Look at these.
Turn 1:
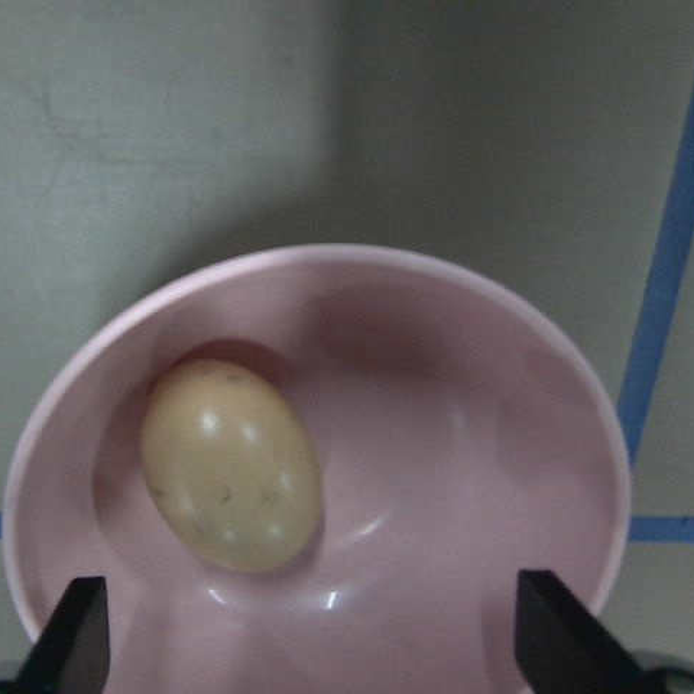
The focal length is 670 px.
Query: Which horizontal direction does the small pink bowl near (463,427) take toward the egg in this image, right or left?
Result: Left.
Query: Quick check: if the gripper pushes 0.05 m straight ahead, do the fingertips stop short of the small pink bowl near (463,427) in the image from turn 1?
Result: Nope.
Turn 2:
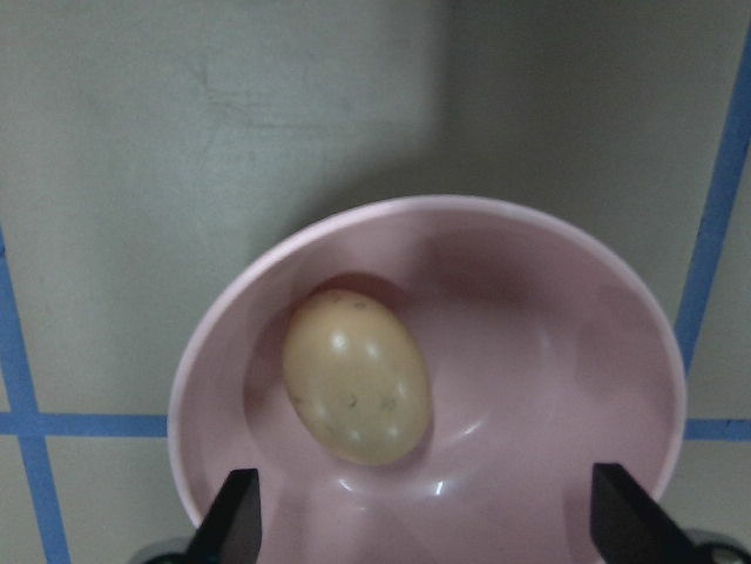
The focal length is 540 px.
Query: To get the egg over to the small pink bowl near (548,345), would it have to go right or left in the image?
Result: Right.
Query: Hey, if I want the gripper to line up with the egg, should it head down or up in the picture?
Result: Up.
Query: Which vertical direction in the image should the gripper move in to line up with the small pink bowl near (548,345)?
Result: Up.
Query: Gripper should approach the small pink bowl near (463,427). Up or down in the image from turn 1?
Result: Up.
